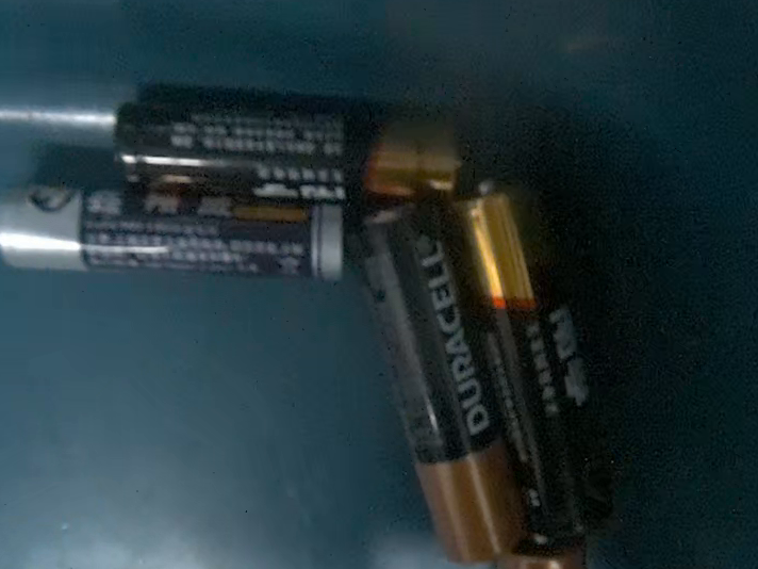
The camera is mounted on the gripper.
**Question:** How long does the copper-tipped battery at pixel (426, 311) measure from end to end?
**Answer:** 1.9 inches.

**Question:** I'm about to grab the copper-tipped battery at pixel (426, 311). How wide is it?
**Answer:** 0.5 inches.

